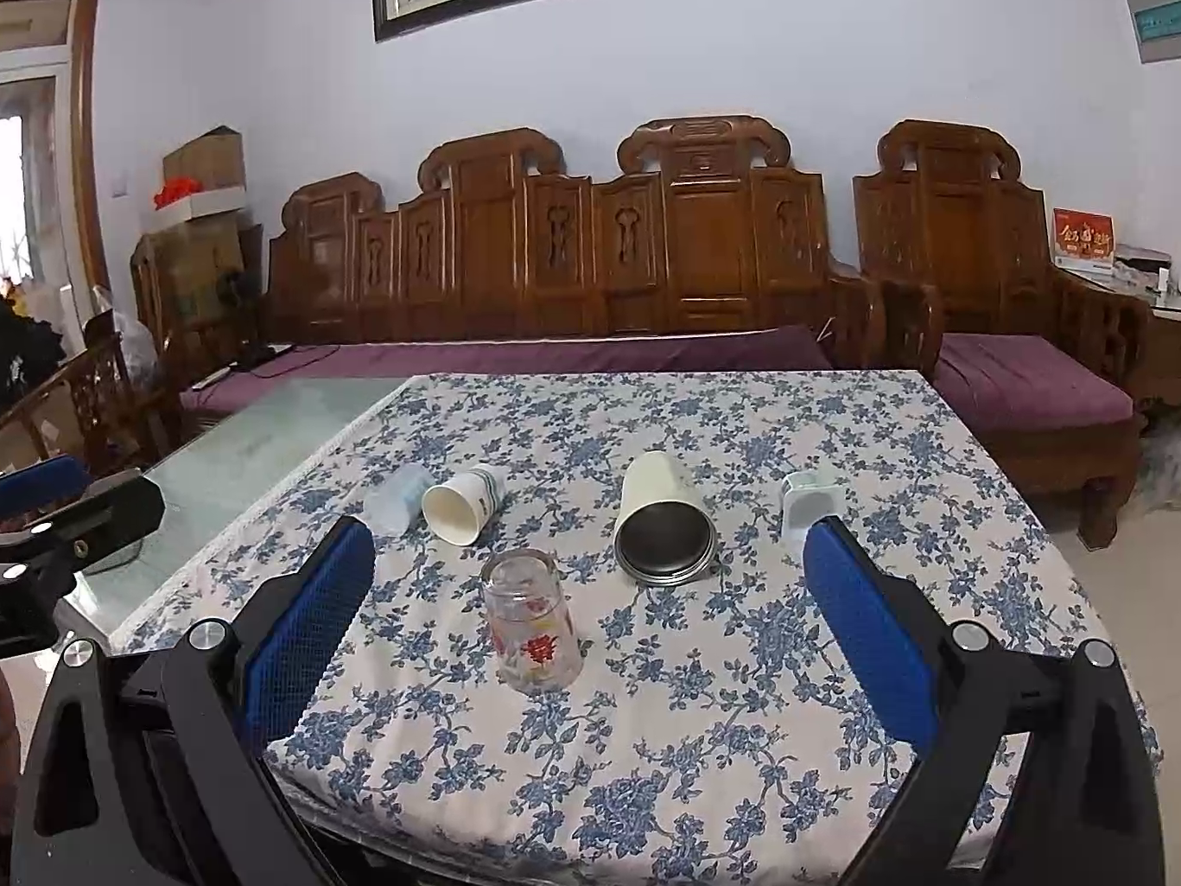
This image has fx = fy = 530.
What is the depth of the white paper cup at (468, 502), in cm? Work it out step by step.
True span: about 6.2 cm
Opposite edges: (441, 484), (490, 518)
Span in the image = sqrt((490 - 441)^2 + (518 - 484)^2) = 60 px
Depth = focal length * true span / span in the image = 530 * 6.2 / 60 = 54.8 cm
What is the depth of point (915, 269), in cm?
134.5
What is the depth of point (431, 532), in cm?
55.8
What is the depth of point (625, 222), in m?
1.559
